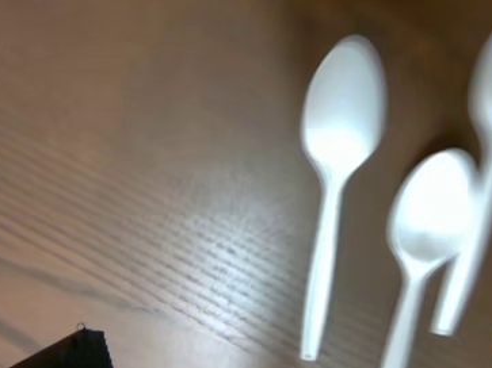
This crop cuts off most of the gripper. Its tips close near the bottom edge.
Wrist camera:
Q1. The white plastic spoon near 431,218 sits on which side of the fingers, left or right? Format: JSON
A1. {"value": "right"}

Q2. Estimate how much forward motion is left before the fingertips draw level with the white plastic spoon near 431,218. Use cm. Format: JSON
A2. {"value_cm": 12.0}

